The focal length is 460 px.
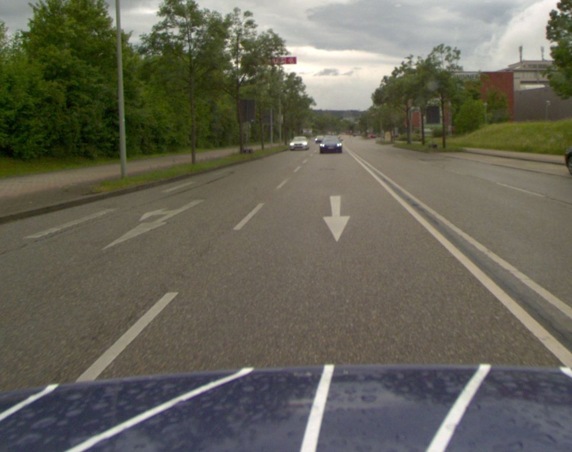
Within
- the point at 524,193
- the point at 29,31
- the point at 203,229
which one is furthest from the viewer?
the point at 29,31

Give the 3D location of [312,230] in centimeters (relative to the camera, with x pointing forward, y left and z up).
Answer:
(796, -49, -4)

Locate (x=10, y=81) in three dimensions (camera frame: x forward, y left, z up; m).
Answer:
(20.70, 11.97, 6.41)

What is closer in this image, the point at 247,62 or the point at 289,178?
the point at 289,178

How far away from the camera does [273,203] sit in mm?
11255

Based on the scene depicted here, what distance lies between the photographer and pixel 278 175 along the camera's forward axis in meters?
18.7

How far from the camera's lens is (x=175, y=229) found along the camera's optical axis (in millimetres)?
8880

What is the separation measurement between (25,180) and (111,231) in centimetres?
1023

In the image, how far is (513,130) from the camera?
41.9 m

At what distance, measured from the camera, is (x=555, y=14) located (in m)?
27.8

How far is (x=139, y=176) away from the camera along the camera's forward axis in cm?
1714

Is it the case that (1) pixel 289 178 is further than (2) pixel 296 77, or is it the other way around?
(2) pixel 296 77

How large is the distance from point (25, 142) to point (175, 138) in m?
17.2

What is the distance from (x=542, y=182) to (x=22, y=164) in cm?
2132

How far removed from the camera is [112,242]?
7988 millimetres

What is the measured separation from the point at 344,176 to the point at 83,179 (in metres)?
9.43

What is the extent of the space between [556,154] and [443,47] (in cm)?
1509

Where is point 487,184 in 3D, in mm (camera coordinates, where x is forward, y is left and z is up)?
(13593, -6203, 1233)

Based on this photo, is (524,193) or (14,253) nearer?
(14,253)

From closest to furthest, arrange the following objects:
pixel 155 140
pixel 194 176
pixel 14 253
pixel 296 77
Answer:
pixel 14 253
pixel 194 176
pixel 155 140
pixel 296 77

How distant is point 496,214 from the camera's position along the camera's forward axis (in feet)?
29.2

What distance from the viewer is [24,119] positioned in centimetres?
2159

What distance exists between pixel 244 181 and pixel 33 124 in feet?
36.2
